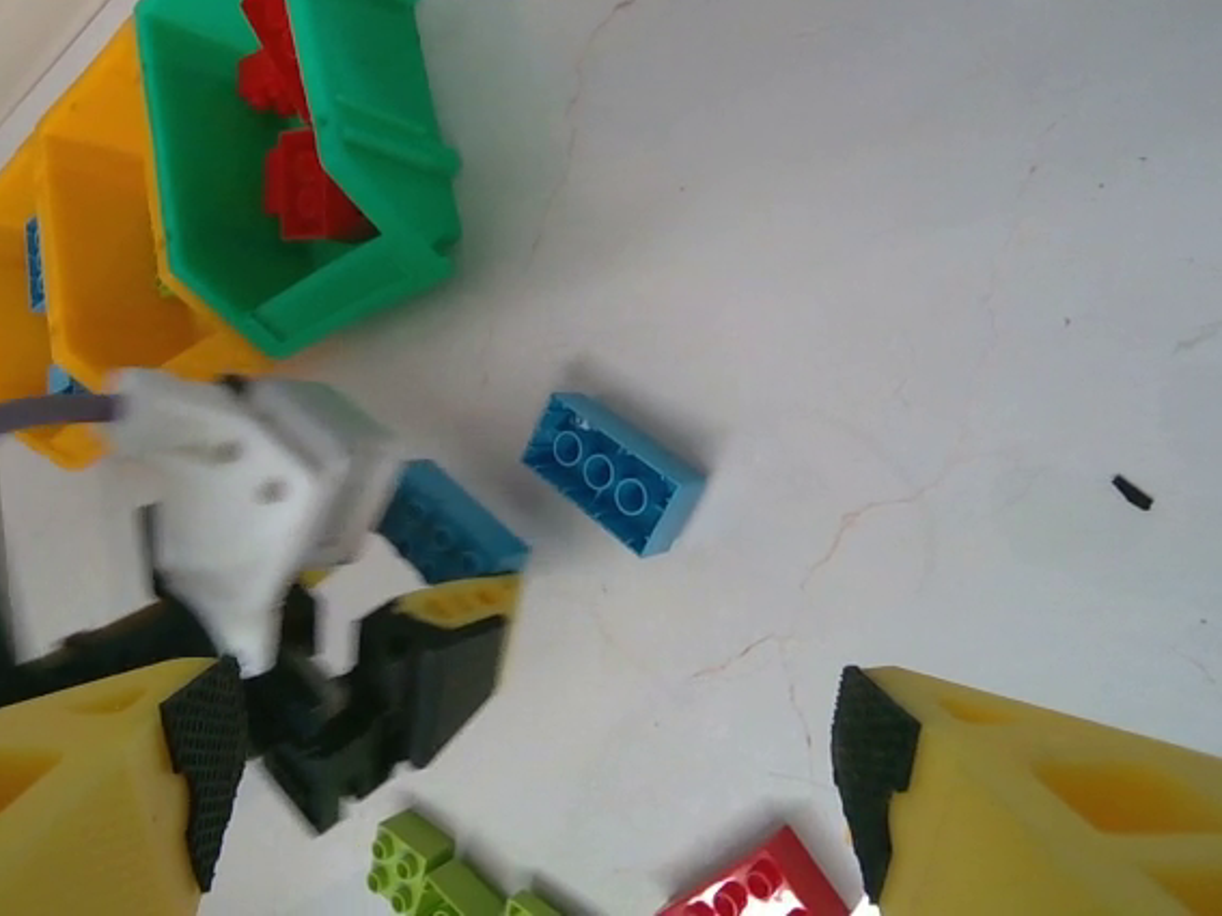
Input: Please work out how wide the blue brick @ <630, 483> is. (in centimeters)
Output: It's about 3.6 cm across.
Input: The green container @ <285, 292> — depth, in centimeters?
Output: I'd say 38.4 cm.
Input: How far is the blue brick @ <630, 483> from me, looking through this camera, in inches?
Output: 11.9 in or so.
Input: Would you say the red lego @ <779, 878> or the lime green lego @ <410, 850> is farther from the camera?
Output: The lime green lego is the farther one.
